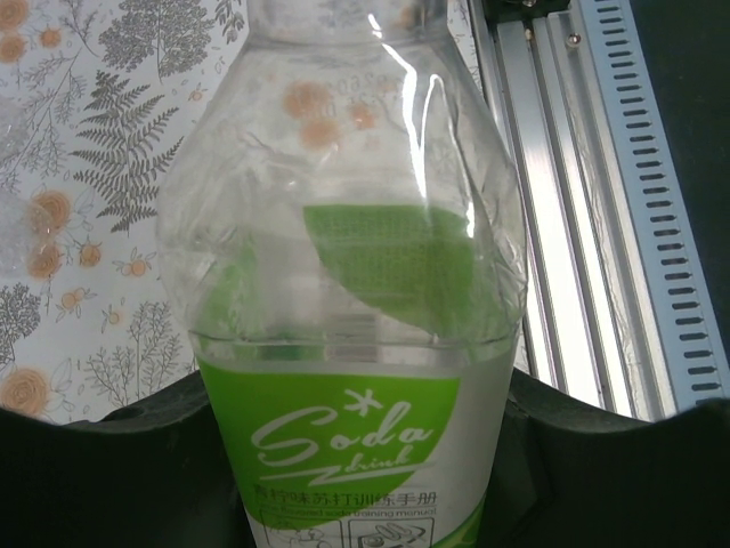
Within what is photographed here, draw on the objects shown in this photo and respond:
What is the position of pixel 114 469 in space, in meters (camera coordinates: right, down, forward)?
(-0.029, 0.023, 0.051)

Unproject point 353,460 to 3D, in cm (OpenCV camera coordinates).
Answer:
(-0.1, 2.9, 7.0)

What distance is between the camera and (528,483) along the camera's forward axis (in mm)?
66

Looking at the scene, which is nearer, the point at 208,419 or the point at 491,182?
the point at 208,419

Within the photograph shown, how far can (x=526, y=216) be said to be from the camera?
1.115 feet

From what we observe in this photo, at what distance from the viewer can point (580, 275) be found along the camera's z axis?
0.327 meters

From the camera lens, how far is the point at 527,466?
0.218 ft

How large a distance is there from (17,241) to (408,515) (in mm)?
419

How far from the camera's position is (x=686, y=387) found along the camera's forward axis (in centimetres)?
30.4

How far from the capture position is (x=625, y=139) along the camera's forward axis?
0.347 meters

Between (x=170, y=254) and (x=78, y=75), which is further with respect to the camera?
(x=78, y=75)

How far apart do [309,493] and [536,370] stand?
276 millimetres

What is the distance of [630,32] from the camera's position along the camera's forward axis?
366 millimetres

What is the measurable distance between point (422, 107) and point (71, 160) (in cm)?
30.4

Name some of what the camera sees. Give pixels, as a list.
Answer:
- green bottle (354, 285)

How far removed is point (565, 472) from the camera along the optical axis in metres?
0.054

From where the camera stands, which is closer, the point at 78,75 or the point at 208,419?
the point at 208,419

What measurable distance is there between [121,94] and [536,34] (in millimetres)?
363
